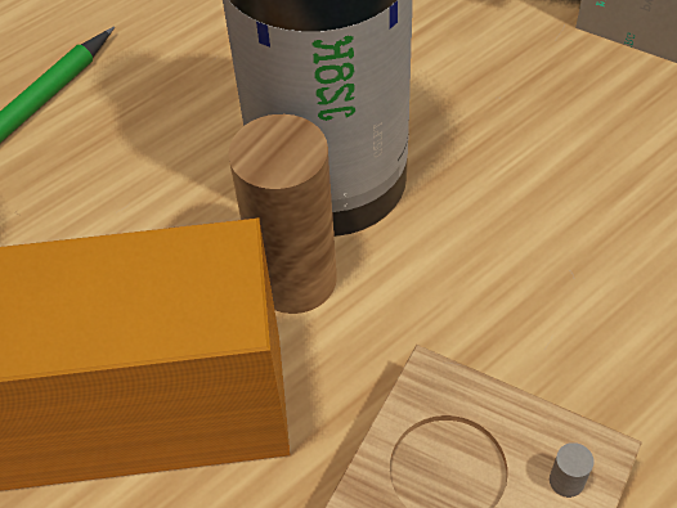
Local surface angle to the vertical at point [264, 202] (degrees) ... 0 deg
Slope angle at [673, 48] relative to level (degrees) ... 90 deg
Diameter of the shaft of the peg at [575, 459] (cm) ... 1.1 cm
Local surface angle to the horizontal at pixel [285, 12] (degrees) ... 90 deg
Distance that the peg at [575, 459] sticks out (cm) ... 1.5 cm
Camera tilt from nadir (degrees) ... 36 deg
